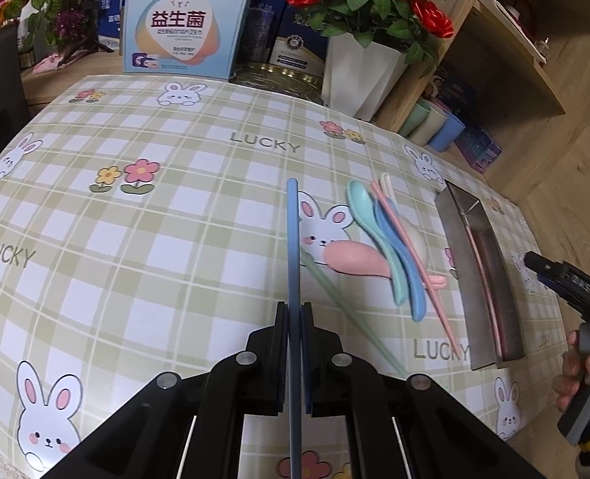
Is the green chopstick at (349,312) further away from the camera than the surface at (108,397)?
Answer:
Yes.
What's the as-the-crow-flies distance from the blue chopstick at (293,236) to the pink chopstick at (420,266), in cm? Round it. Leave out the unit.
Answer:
17
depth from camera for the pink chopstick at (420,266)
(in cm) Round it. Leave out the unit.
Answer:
25
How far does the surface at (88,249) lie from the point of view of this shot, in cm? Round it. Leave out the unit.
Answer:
17
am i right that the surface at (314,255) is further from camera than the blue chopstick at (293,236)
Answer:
Yes.
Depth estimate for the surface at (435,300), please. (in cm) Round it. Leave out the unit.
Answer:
25
